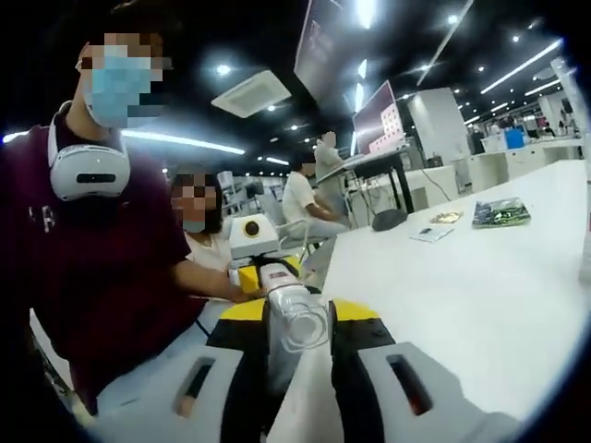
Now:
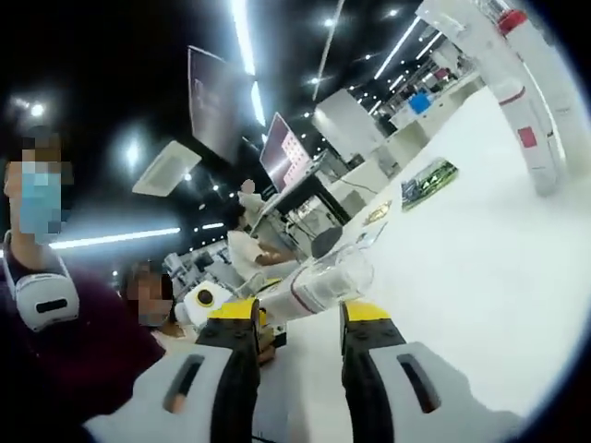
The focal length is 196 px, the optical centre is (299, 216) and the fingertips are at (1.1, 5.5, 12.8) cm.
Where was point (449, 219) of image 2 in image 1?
[508, 255]
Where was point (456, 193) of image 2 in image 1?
[521, 237]
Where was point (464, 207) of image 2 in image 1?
[524, 252]
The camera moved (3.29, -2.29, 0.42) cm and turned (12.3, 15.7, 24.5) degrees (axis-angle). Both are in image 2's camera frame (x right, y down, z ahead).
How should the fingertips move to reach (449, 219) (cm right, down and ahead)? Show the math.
In image 1: (508, 255)
Lens distortion: too large to triangulate
Estimated depth ≈ 18.0 cm
Right of the camera ≈ 17.6 cm
Down from the camera ≈ 0.3 cm
Offset = (right, down, depth) - fingertips = (17.6, 0.3, 18.0) - (1.1, 5.5, 12.8) = (16.5, -5.2, 5.2) cm
Would the fingertips close on that exact spot? no
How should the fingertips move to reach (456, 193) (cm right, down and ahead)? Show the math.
In image 1: (521, 237)
Lens distortion: too large to triangulate
Estimated depth ≈ 20.4 cm
Right of the camera ≈ 21.7 cm
Down from the camera ≈ -3.2 cm
Offset = (right, down, depth) - fingertips = (21.7, -3.2, 20.4) - (1.1, 5.5, 12.8) = (20.6, -8.7, 7.6) cm
Would the fingertips close on that exact spot? no
